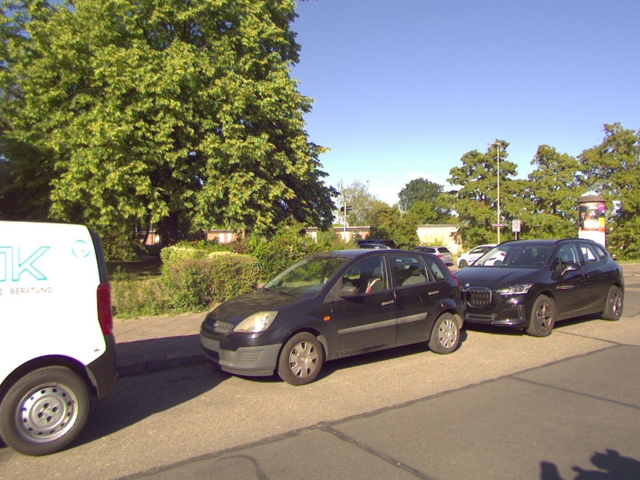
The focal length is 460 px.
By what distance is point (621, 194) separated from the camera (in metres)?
34.8

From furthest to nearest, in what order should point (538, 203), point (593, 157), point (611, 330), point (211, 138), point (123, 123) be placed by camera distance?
point (538, 203), point (593, 157), point (211, 138), point (123, 123), point (611, 330)

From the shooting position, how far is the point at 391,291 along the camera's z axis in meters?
5.98

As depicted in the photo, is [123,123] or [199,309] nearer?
[199,309]

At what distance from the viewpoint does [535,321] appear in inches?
309

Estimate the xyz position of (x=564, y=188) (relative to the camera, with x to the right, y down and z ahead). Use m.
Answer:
(18.40, -3.72, 36.05)

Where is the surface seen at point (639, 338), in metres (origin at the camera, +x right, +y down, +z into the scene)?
(4.61, 1.37, 7.01)

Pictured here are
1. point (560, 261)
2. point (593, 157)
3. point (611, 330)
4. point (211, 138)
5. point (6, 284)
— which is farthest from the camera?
point (593, 157)

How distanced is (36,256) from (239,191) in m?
11.5

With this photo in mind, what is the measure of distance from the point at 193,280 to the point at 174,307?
2.32ft

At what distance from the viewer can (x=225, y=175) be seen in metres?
14.8

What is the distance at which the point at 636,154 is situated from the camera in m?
37.5

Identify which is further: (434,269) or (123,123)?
(123,123)

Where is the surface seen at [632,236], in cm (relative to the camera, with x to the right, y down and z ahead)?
(2285, -23, 3536)

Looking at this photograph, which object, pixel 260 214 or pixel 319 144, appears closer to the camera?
pixel 260 214

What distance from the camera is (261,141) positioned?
51.3 ft

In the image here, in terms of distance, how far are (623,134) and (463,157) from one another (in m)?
11.0

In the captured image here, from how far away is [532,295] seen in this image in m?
7.69

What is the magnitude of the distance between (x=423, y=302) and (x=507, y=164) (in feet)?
113

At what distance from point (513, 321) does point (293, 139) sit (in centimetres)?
1123

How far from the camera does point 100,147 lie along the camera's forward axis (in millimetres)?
12753

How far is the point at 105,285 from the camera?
146 inches

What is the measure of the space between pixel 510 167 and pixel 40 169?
33004 mm
